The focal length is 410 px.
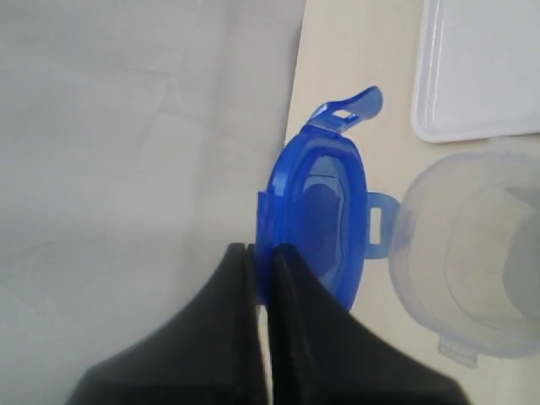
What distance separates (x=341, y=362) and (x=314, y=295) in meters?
0.027

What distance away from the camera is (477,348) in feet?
1.014

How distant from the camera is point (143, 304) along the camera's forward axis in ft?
1.455

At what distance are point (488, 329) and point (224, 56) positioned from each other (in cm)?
40.3

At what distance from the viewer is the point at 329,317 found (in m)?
0.079

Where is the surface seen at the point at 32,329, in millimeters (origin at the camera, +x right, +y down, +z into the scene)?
(-218, 135, 388)

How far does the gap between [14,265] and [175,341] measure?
38.7cm

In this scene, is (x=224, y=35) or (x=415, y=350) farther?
(x=224, y=35)

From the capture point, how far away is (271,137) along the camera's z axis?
55.1cm

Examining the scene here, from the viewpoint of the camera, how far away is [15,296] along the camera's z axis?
382 millimetres

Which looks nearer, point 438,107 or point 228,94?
point 438,107

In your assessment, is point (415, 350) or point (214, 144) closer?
point (415, 350)

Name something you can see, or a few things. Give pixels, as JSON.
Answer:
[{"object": "lid", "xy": [325, 212]}]

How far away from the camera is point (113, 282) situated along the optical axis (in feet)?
1.406

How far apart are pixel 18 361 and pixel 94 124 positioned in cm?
23.3

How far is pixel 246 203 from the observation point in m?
0.523

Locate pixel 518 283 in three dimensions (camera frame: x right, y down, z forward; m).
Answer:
(0.176, 0.070, 0.296)

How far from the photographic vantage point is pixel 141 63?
18.21 inches
